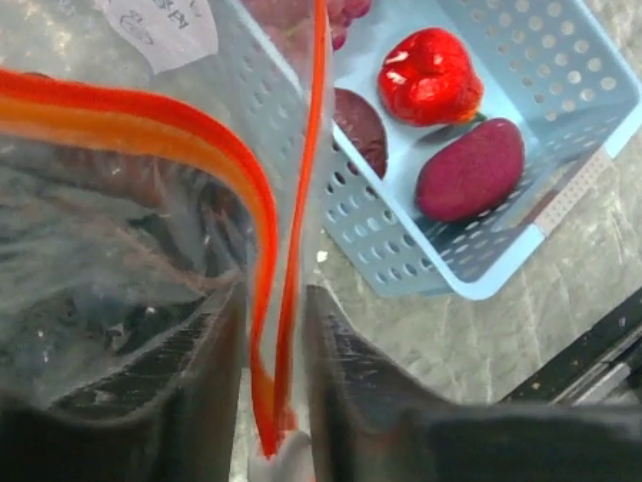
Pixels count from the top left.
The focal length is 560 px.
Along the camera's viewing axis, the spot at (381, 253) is 30.2 cm out.
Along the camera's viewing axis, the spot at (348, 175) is 27.4 cm out.
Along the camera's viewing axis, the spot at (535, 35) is 37.9 cm out.
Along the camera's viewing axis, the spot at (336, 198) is 29.7 cm out.
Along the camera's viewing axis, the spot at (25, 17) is 29.3 cm out.
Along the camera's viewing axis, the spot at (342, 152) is 26.0 cm out.
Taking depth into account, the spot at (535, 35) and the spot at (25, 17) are 31.8 cm apart.
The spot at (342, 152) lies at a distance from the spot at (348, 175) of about 1.7 cm.
